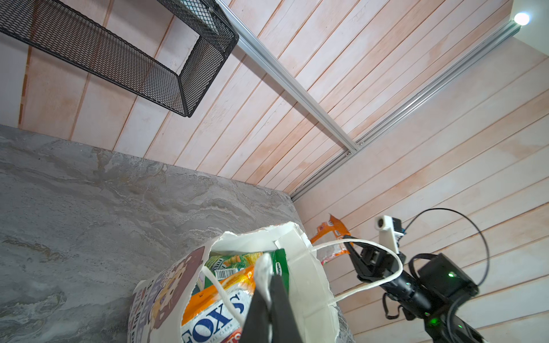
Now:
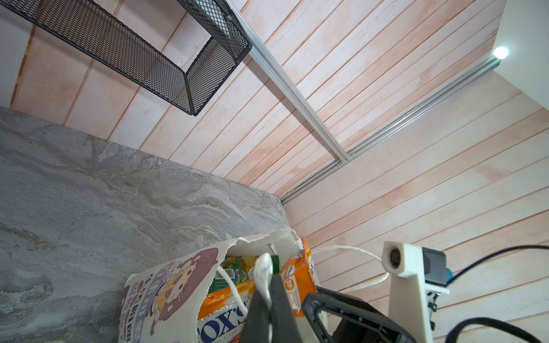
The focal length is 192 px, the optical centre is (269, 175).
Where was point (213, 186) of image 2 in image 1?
[219, 188]
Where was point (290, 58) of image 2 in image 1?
[286, 49]
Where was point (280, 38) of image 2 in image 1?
[273, 29]
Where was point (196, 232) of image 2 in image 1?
[204, 235]
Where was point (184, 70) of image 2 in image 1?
[178, 73]
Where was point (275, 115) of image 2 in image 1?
[276, 110]
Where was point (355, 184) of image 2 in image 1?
[367, 175]
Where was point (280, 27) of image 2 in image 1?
[272, 18]
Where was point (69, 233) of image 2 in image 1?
[79, 243]
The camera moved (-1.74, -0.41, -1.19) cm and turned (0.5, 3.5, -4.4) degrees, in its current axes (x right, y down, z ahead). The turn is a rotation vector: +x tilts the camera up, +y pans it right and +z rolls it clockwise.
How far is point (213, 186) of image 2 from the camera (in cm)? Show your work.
Match in image 1: (219, 188)
Lens distortion: small
With the camera's turn undone = (219, 188) rotated by (-0.5, -3.5, 4.4) degrees = (205, 186)
Parallax in x = 205 - 213 = -8 px, too small to triangulate
Estimated depth ~ 62.8 cm
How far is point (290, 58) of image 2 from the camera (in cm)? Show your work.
Match in image 1: (286, 49)
Lens distortion: small, but non-square pixels can throw off triangulation
Estimated depth ~ 45.5 cm
